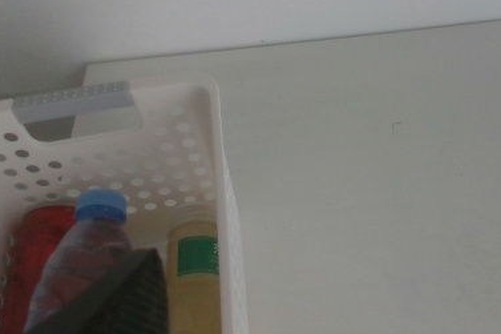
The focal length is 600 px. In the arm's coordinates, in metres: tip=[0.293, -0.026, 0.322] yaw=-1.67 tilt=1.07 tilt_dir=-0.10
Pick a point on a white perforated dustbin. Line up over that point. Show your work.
White perforated dustbin: pixel (227, 221)
Spot straight below the gripper: below the picture
Error right in the picture ≈ -0.064 m
Error up in the picture ≈ 0.120 m
Picture right, in the arm's axes = (cos(yaw), sin(yaw)) = (cos(-1.67), sin(-1.67)) = (-0.099, -0.995)
Picture up, in the arm's axes = (-sin(yaw), cos(yaw)) = (0.995, -0.099)
Move = error right × picture right + error up × picture up = -0.064 × (-0.099, -0.995) + 0.120 × (0.995, -0.099) = (0.126, 0.052) m
Goal = tip + move = (0.293, -0.026) + (0.126, 0.052) = (0.419, 0.026) m
Distance to move = √(0.126² + 0.052²) = 0.136 m
Lined up already (within 0.02 m)? 0.136 ≥ 0.02, so no
